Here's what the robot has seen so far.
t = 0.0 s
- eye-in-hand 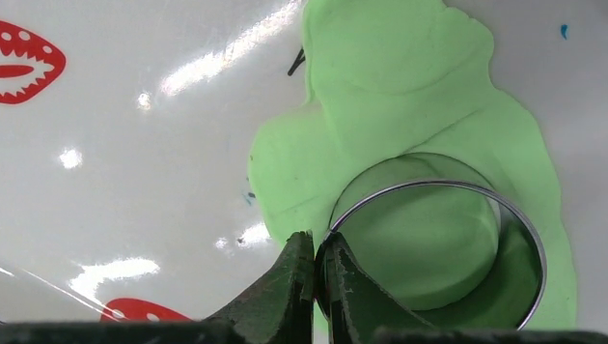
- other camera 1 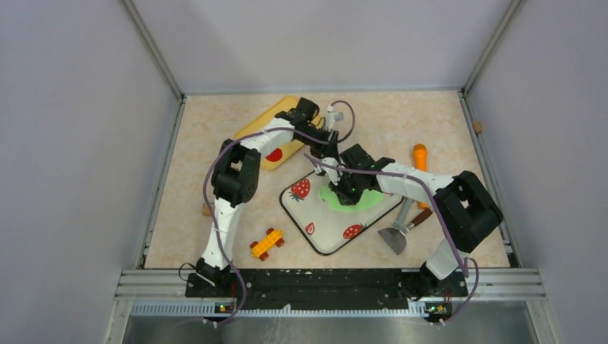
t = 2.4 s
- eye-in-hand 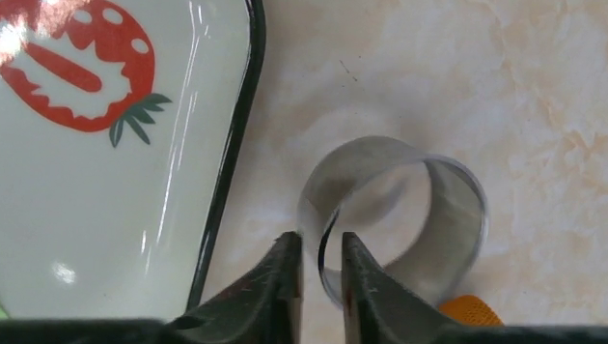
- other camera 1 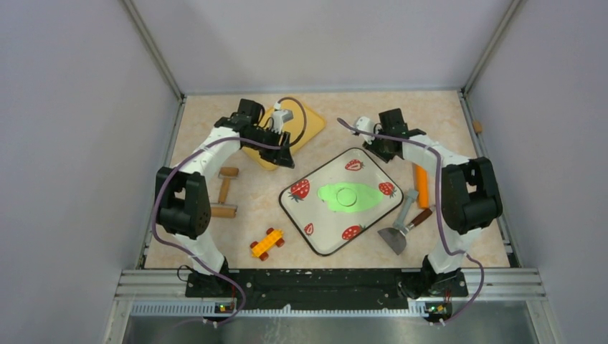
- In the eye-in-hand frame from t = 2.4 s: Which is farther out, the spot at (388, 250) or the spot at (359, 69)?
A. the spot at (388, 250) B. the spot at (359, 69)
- A.
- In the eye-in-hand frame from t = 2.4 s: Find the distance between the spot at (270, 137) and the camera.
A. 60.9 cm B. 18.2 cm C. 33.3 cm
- B.
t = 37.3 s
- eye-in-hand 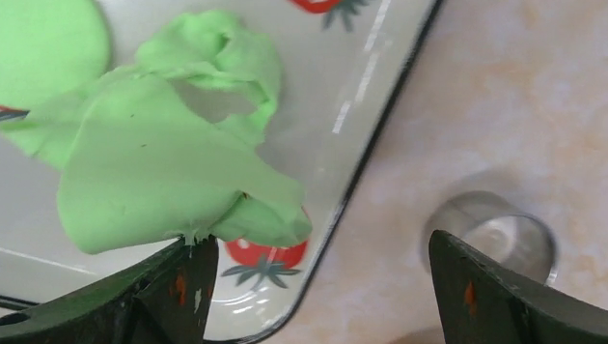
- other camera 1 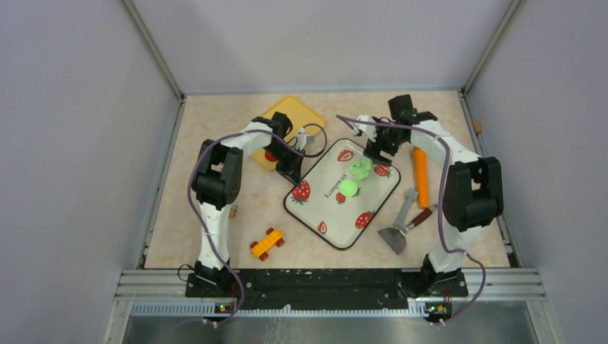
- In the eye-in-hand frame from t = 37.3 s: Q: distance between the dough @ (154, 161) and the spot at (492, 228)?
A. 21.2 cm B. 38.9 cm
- A.
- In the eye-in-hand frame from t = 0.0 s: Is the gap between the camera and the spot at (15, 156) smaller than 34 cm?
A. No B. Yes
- B.
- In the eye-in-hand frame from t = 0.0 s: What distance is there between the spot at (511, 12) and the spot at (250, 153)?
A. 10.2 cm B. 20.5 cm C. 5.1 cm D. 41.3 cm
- A.
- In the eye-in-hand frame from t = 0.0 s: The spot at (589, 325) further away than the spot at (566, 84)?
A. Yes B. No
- A.
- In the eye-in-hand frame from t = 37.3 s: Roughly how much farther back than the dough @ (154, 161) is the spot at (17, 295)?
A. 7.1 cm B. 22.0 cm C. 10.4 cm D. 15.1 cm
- C.
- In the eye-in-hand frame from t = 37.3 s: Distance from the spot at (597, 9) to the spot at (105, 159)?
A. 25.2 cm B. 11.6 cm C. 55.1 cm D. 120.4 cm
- A.
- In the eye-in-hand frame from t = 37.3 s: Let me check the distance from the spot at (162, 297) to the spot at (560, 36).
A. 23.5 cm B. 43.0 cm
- A.
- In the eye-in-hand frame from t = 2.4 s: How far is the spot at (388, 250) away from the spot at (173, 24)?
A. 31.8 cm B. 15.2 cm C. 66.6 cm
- B.
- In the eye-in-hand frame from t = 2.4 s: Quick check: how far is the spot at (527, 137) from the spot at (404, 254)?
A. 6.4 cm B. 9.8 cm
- B.
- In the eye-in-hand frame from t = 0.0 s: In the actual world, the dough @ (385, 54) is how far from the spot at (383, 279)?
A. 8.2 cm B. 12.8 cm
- A.
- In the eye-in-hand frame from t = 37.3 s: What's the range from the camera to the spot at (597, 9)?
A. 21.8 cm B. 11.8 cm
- A.
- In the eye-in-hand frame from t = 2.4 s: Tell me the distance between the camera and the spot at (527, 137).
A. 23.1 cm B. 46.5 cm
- A.
